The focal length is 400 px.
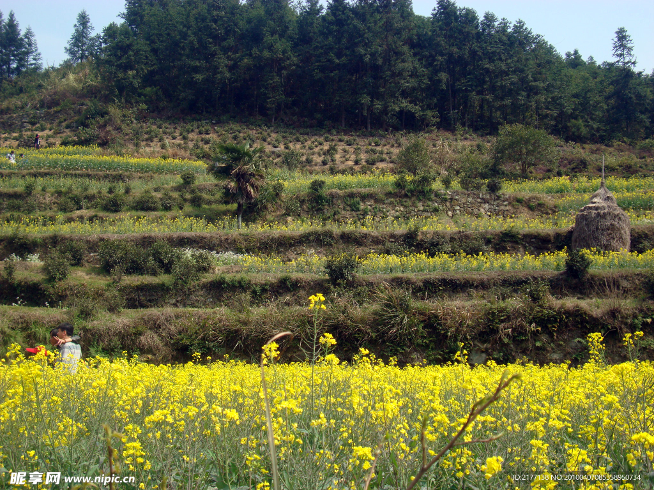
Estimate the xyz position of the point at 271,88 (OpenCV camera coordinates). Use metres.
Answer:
(-5.69, -16.15, 41.09)

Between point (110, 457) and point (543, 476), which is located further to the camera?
point (543, 476)

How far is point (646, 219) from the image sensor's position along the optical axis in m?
16.1

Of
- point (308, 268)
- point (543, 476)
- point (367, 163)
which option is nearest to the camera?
point (543, 476)

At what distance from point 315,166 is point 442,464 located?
2820 centimetres

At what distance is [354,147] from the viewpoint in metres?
33.8

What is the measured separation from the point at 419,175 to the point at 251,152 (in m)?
8.34

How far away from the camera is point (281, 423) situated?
247 centimetres

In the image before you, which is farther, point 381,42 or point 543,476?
point 381,42

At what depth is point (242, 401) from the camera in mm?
3488

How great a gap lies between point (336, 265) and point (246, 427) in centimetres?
892

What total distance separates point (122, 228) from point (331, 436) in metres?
15.5

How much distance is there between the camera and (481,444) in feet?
9.86

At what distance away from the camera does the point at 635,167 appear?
26.8 metres

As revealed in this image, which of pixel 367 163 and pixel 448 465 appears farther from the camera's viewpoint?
pixel 367 163

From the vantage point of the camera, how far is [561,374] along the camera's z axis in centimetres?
505

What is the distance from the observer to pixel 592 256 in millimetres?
12508

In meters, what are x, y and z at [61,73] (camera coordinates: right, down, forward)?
(-32.37, -20.92, 48.66)

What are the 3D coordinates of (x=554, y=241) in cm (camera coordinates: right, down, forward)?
(828, -13, 1455)

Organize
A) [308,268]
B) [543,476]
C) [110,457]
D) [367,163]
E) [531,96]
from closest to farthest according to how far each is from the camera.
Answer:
[110,457] → [543,476] → [308,268] → [367,163] → [531,96]

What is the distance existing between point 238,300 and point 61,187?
13.9 meters

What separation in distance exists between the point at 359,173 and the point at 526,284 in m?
16.7

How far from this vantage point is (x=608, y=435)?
3.12 meters
